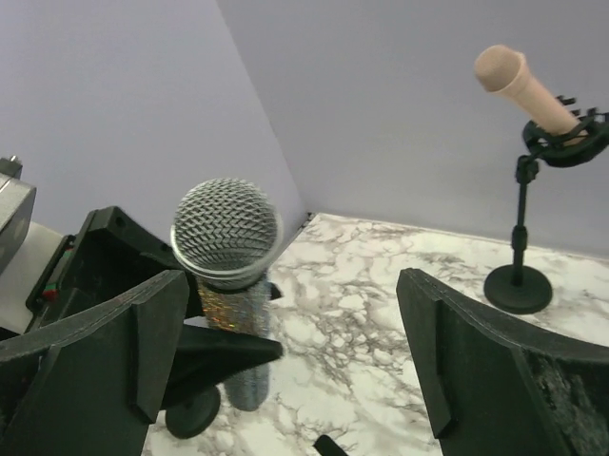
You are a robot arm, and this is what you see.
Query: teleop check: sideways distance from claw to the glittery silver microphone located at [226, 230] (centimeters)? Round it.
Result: left: 3 centimeters
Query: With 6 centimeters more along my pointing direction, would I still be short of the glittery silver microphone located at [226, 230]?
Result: nope
